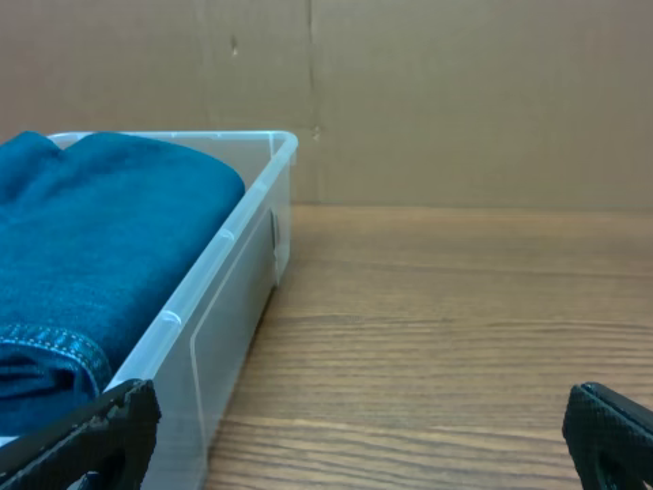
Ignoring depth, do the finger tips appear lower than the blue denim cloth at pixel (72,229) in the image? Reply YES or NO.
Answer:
YES.
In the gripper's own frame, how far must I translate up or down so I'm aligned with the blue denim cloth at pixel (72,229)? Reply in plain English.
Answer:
For the arm to point straight at the blue denim cloth at pixel (72,229), its up/down shift in the gripper frame is 0.041 meters down.
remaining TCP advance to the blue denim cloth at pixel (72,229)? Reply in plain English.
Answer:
Still 0.195 meters.
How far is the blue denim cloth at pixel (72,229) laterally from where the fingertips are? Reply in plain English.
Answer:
Roughly 0.192 meters to the left for the blue denim cloth at pixel (72,229).
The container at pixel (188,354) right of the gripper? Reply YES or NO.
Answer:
NO
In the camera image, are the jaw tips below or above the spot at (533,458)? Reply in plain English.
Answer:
In the camera image, the jaw tips are above the spot at (533,458).
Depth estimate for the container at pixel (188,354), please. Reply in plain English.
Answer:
About 0.217 meters from the camera.
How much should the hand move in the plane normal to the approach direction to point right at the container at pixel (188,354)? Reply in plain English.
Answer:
The alignment correction needed for the container at pixel (188,354) in gripper coordinates is 0.086 meters to the left and 0.069 meters down.
